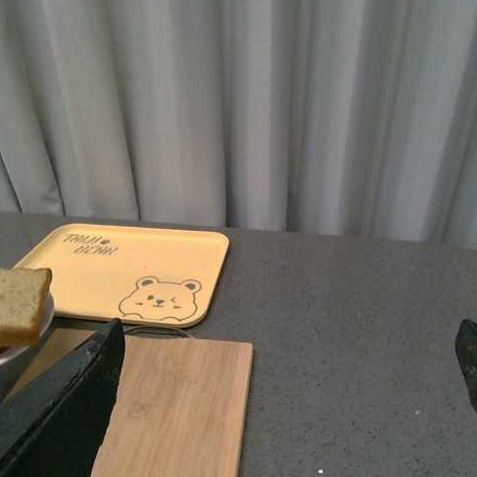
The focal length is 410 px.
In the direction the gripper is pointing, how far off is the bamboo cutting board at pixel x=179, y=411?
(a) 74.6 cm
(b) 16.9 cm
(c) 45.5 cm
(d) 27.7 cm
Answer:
b
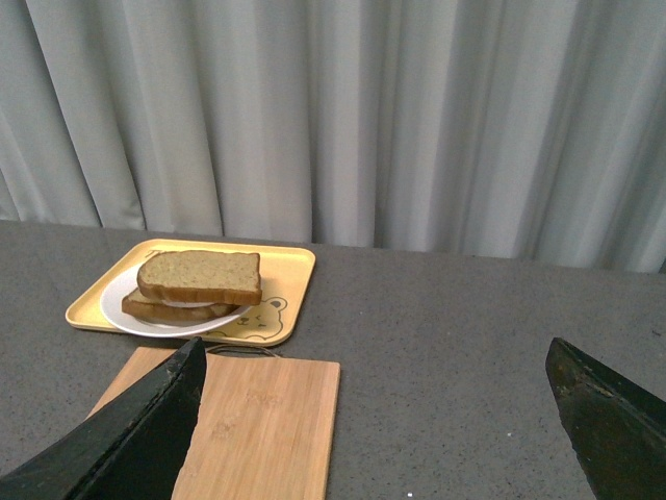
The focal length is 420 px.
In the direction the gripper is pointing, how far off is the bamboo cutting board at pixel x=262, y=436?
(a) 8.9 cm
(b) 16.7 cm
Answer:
b
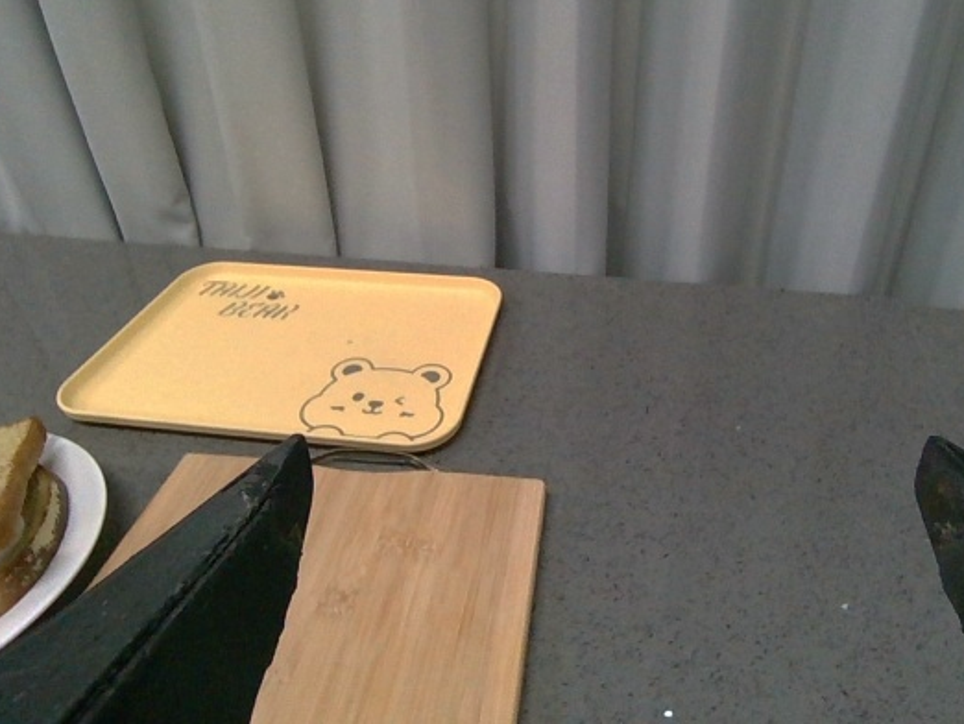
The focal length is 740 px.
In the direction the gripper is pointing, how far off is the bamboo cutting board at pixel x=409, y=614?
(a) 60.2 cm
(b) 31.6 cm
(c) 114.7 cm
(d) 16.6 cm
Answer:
d
